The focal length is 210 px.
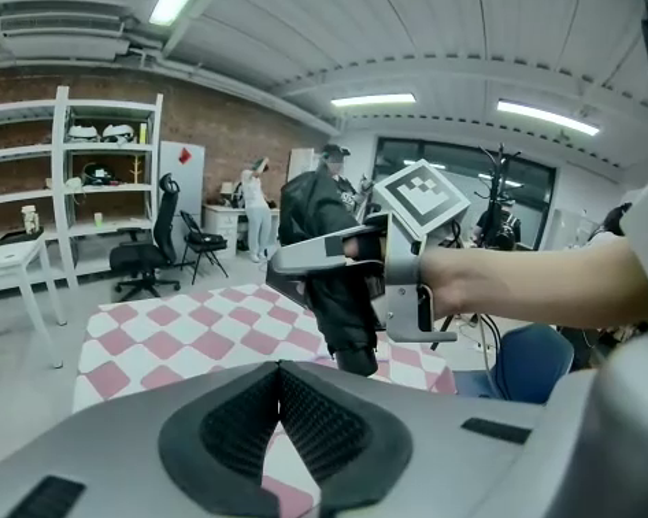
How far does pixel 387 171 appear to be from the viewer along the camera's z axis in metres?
4.51

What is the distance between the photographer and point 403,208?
17.4 centimetres

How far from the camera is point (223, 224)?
270.6 cm

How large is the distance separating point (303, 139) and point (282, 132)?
60.8 cm

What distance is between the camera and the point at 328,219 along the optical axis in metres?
0.22

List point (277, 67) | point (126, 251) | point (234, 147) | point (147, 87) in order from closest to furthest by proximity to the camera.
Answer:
point (126, 251), point (147, 87), point (277, 67), point (234, 147)

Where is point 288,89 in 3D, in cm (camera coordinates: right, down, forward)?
(-46.7, -280.1, 282.5)

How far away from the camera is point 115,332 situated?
1.086 feet

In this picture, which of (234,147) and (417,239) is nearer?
(417,239)

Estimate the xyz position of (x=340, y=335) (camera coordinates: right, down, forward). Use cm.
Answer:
(1.7, 7.0, 18.9)

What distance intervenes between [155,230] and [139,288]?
0.60 metres

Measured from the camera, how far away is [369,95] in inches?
97.47

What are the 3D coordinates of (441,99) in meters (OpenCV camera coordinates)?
(1.964, -2.454, 2.683)

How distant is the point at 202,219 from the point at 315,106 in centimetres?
327.5

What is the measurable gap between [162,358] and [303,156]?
160.86 inches

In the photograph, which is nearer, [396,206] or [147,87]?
[396,206]

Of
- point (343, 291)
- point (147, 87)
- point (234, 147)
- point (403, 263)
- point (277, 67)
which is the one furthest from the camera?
point (234, 147)

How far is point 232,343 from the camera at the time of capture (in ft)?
1.46

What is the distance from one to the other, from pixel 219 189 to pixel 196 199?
897mm

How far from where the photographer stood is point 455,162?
3.81 m

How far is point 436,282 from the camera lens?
0.18 m

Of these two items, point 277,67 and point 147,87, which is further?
point 277,67

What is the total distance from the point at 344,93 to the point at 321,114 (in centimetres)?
124.5
